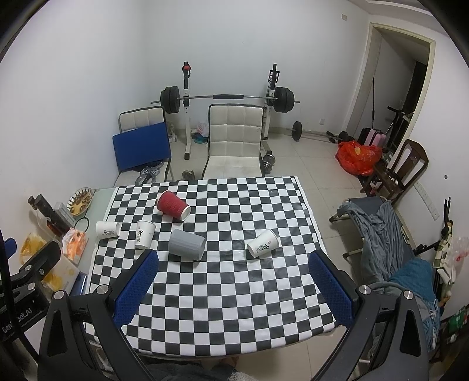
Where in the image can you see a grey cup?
(187, 245)
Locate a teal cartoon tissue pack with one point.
I can't answer that: there isn't a teal cartoon tissue pack in the photo.
